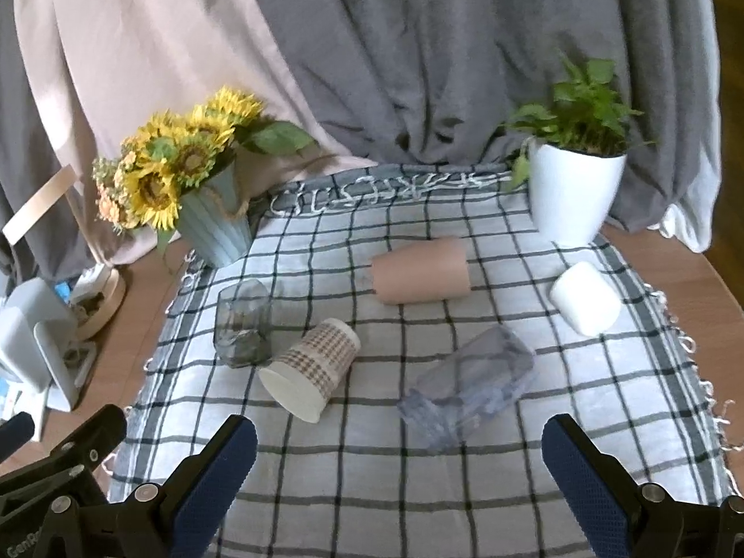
If you guide a person facing the camera toward the sunflower vase by clock directions, with 12 straight ahead, is it closer to 9 o'clock or 3 o'clock?

3 o'clock

Starting at the patterned paper cup seen at [313, 363] in the picture, which direction, right or left, leads horizontally to the small white cup seen at [585, 298]?

right

A time-of-flight sensor at the camera times light round trips. Which gives the longer round trip: the patterned paper cup seen at [313, 363] or the sunflower vase?

the sunflower vase

If the arm picks up objects in order from the left of the image to the right, which does it grab first, the sunflower vase or the tan cup seen at [422, 269]?

the sunflower vase

If motion from the tan cup seen at [422, 269]'s position to the small white cup seen at [585, 298]'s position continued one more equal step, would it end up to the right or left of the small white cup seen at [585, 298]?

right

